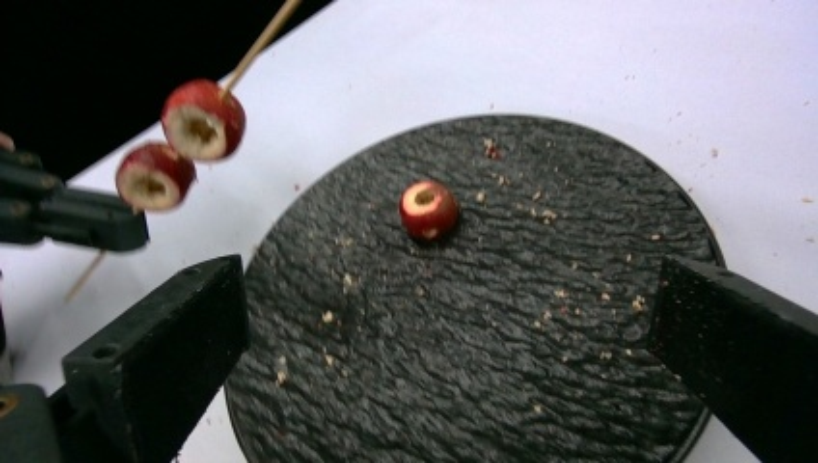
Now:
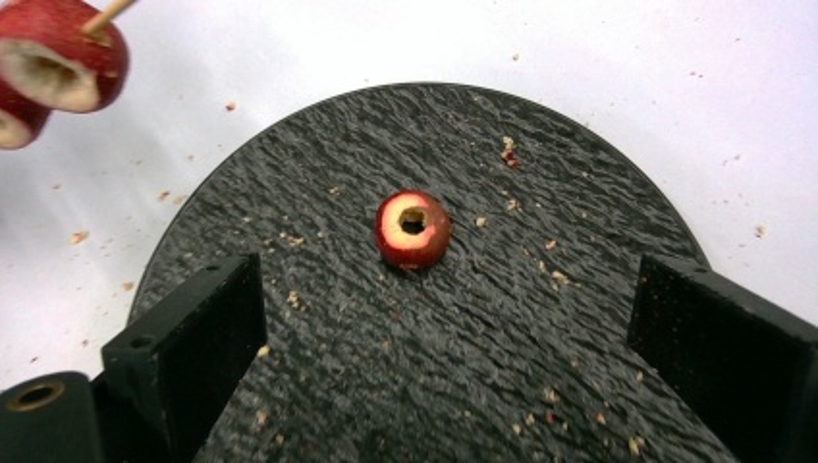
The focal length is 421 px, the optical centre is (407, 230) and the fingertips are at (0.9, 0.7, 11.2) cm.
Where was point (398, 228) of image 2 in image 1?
[415, 204]
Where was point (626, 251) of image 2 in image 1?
[597, 182]
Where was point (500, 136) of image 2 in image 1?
[482, 141]
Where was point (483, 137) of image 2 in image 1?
[470, 147]
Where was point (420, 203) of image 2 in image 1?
[428, 186]
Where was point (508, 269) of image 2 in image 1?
[507, 222]
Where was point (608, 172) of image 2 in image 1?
[567, 137]
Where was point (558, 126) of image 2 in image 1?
[522, 121]
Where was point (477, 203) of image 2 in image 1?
[475, 188]
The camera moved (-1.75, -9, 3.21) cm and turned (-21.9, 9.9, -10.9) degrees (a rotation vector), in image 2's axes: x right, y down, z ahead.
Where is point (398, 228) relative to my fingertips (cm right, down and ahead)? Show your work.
Same point in image 1: (415, 204)
Lens distortion: small
Without the rotation = (415, 204) rotated by (21.9, -9.9, 10.9) degrees = (360, 24)
Shift in y = 24 - 228 = -204 px
Pixels from centre = 24 - 230 = -206 px
Depth = (focal length * move down - pixels from centre * move ahead) / shift = (421 * (-9) - (-206) * 3.21) / (-204) = (-3789 - (-661.26)) / (-204) = -3127.74 / (-204) = 15.3 cm
Right of the camera = (x - centre x) * depth / focal length = (398 - 407) * 15.3 / 421 = -0.3 cm
Down from the camera = (y - centre y) * depth / focal length = (228 - 230) * 15.3 / 421 = -0.1 cm
From the fingertips = (right, down, depth) - fingertips = (-0.3, -0.1, 15.3) - (0.9, 0.7, 11.2) = (-1.2, -0.8, 4.1) cm
Between the fingers? no
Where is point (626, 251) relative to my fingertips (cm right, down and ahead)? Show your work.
Same point in image 1: (597, 182)
Lens distortion: small
Without the rotation = (597, 182) rotated by (21.9, -9.9, 10.9) degrees = (551, 46)
Shift in y = 46 - 251 = -205 px
Pixels from centre = 46 - 230 = -184 px
Depth = (focal length * move down - pixels from centre * move ahead) / shift = (421 * (-9) - (-184) * 3.21) / (-205) = (-3789 - (-590.64)) / (-205) = -3198.36 / (-205) = 15.6 cm
Right of the camera = (x - centre x) * depth / focal length = (626 - 407) * 15.6 / 421 = 8.1 cm
Down from the camera = (y - centre y) * depth / focal length = (251 - 230) * 15.6 / 421 = 0.8 cm
From the fingertips = (right, down, depth) - fingertips = (8.1, 0.8, 15.6) - (0.9, 0.7, 11.2) = (7.2, 0.1, 4.4) cm
Between the fingers? no
